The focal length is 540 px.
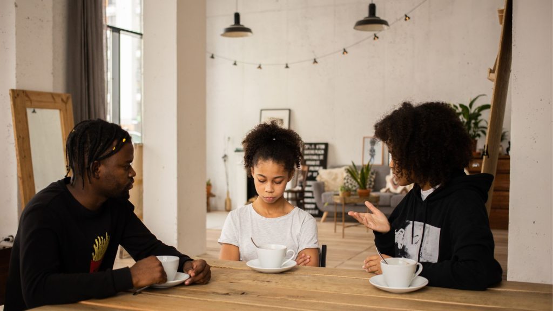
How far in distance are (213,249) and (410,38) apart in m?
4.68

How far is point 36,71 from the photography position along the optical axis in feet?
12.9

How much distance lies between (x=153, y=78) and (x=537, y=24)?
10.2 feet

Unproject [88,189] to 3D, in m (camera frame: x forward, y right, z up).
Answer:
(1.52, -0.53, -0.10)

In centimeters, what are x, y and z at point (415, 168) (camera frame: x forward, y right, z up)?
(173, 45, -4)

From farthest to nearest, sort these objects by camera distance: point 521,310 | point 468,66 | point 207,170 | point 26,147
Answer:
point 207,170
point 468,66
point 26,147
point 521,310

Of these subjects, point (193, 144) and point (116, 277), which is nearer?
point (116, 277)

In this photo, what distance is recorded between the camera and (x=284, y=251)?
1.56m

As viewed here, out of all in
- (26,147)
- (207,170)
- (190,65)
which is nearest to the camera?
(26,147)

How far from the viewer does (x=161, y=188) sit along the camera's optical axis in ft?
15.7

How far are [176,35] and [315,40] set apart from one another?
4.47 m

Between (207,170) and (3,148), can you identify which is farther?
(207,170)

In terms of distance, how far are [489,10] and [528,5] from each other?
5.10 metres

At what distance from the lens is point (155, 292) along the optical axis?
134cm

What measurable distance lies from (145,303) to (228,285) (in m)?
0.25

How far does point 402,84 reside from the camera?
826 centimetres

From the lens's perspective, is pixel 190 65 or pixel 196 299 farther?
pixel 190 65

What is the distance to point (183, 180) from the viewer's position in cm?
482

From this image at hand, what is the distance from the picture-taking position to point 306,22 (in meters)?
8.88

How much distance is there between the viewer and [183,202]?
481 centimetres

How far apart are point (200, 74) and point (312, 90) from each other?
403 centimetres

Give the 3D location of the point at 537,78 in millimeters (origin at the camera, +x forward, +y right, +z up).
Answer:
(3029, 1471, 433)

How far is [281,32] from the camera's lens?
905 cm
